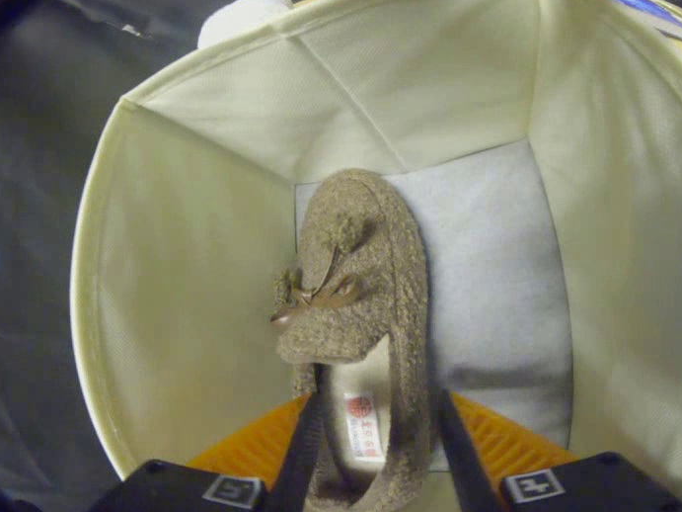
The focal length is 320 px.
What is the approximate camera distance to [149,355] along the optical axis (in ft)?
0.40

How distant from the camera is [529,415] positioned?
0.16m

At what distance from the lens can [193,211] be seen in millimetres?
158

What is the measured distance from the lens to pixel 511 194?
0.17 meters

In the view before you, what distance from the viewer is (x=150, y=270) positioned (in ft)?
0.43

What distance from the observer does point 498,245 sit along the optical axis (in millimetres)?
177

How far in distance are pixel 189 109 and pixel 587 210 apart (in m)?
0.19

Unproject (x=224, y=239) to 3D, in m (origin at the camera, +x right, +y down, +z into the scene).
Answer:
(-0.066, -0.011, 0.176)

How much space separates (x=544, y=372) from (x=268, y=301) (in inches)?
7.28

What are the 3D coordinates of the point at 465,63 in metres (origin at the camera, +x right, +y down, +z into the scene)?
(0.047, -0.092, 0.103)

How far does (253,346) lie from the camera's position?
0.604 feet

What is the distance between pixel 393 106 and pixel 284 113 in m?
0.05

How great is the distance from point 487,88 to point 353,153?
9.0 centimetres

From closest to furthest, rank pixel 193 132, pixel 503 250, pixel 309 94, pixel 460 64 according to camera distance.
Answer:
pixel 460 64 < pixel 309 94 < pixel 193 132 < pixel 503 250

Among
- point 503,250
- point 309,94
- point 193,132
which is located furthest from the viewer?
point 503,250

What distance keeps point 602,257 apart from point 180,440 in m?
0.22

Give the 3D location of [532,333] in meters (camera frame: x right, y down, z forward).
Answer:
(0.116, 0.053, 0.167)

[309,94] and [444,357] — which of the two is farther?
[444,357]

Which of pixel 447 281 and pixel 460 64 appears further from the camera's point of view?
pixel 447 281

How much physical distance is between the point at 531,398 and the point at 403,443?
10.7 centimetres

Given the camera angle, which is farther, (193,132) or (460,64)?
(193,132)

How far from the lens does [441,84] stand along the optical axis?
0.12 metres

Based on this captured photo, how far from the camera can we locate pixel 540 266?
0.17 meters
